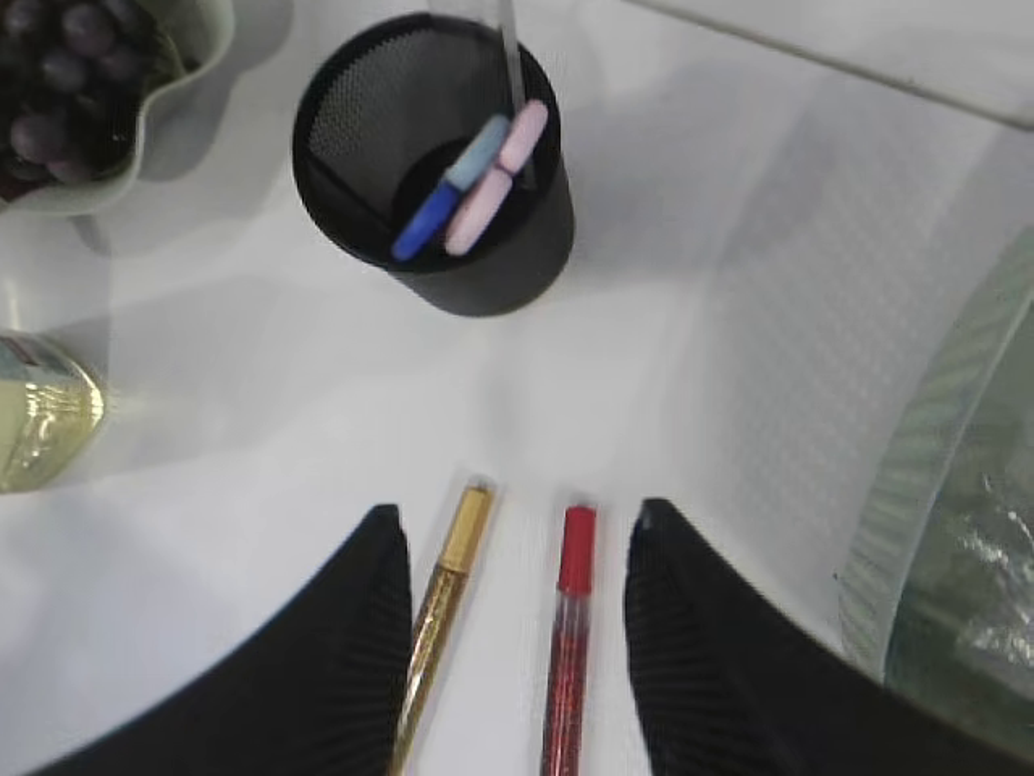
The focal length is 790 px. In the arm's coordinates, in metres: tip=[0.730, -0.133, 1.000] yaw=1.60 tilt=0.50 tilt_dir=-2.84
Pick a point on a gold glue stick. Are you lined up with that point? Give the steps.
Gold glue stick: pixel (441, 623)
Spot straight below the gripper: (576, 446)
Offset right in the picture ≈ -0.053 m
Offset up in the picture ≈ -0.067 m
Picture right, in the arm's axes = (cos(yaw), sin(yaw)) = (cos(1.60), sin(1.60)) = (-0.029, 1.000)
Picture up, in the arm's axes = (-sin(yaw), cos(yaw)) = (-1.000, -0.029)
Move = offset right · picture right + offset up · picture up = -0.053 · (-0.029, 1.000) + (-0.067) · (-1.000, -0.029) = (0.069, -0.051) m
New position = tip + move = (0.730, -0.133) + (0.069, -0.051) = (0.799, -0.184) m
Distance to move = √(0.069² + (-0.051)²) = 0.086 m
Lined up (within 0.02 m)? 0.086 ≥ 0.02, so no
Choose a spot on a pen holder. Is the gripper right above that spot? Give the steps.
Pen holder: pixel (432, 160)
Spot straight below the gripper: (576, 446)
Offset right in the picture ≈ -0.058 m
Offset up in the picture ≈ 0.119 m
Picture right, in the arm's axes = (cos(yaw), sin(yaw)) = (cos(1.60), sin(1.60)) = (-0.029, 1.000)
Picture up, in the arm's axes = (-sin(yaw), cos(yaw)) = (-1.000, -0.029)
Move = offset right · picture right + offset up · picture up = -0.058 · (-0.029, 1.000) + 0.119 · (-1.000, -0.029) = (-0.117, -0.061) m
New position = tip + move = (0.730, -0.133) + (-0.117, -0.061) = (0.613, -0.194) m
Distance to move = √((-0.117)² + (-0.061)²) = 0.132 m
Lined up (within 0.02 m)? 0.132 ≥ 0.02, so no
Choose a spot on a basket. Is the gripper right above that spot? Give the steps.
Basket: pixel (955, 548)
Spot straight below the gripper: (576, 446)
Offset right in the picture ≈ 0.134 m
Offset up in the picture ≈ -0.034 m
Picture right, in the arm's axes = (cos(yaw), sin(yaw)) = (cos(1.60), sin(1.60)) = (-0.029, 1.000)
Picture up, in the arm's axes = (-sin(yaw), cos(yaw)) = (-1.000, -0.029)
Move = offset right · picture right + offset up · picture up = 0.134 · (-0.029, 1.000) + (-0.034) · (-1.000, -0.029) = (0.030, 0.135) m
New position = tip + move = (0.730, -0.133) + (0.030, 0.135) = (0.760, 0.002) m
Distance to move = √(0.030² + 0.135²) = 0.138 m
Lined up (within 0.02 m)? 0.138 ≥ 0.02, so no
